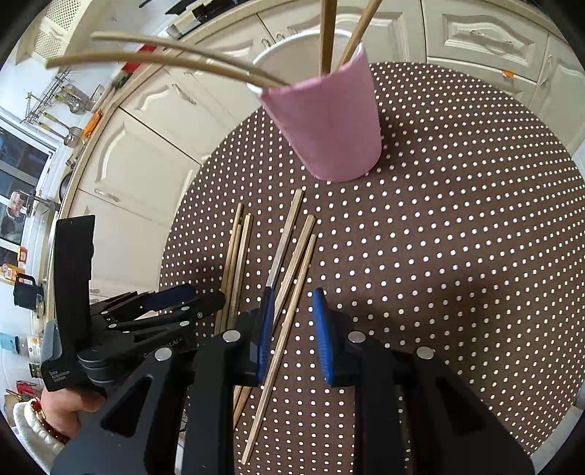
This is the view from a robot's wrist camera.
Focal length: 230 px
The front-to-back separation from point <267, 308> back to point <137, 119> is 692 mm.
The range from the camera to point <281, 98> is 106 mm.
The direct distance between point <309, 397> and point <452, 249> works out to 161 mm.
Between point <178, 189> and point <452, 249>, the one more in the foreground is point <452, 249>.
